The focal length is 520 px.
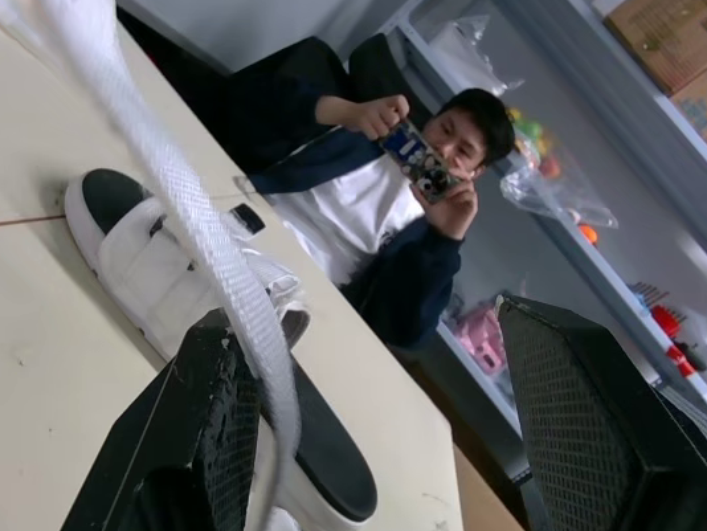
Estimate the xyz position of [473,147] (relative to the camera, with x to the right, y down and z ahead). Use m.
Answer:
(0.252, -0.249, 1.109)

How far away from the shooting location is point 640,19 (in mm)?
1392

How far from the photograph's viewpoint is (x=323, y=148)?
1083 mm

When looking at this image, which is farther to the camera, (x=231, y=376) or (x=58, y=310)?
(x=58, y=310)

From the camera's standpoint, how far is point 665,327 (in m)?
1.437

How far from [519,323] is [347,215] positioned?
1.002 meters

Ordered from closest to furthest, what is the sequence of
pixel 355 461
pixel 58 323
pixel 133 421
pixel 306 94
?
pixel 133 421, pixel 58 323, pixel 355 461, pixel 306 94

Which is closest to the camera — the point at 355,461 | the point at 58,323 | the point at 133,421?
the point at 133,421

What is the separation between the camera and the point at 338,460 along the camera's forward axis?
31.8 centimetres

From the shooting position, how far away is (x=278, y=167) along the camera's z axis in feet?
3.486

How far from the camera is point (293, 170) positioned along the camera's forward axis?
3.477 ft

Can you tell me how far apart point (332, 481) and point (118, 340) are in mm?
143

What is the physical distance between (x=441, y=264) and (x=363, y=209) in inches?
8.77

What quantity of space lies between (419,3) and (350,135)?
23.70 inches

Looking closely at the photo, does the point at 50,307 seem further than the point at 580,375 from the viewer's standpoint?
Yes

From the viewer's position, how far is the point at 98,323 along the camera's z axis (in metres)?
0.263

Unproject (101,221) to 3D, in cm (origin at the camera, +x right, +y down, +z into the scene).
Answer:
(-14.2, -2.5, 28.6)

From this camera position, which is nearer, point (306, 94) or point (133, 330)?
point (133, 330)

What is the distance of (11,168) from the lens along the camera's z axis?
0.284m

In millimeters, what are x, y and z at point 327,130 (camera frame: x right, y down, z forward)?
(-55, -280, 1080)

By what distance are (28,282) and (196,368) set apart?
218 millimetres

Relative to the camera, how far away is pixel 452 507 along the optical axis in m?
0.503

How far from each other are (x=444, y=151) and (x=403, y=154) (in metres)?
0.183
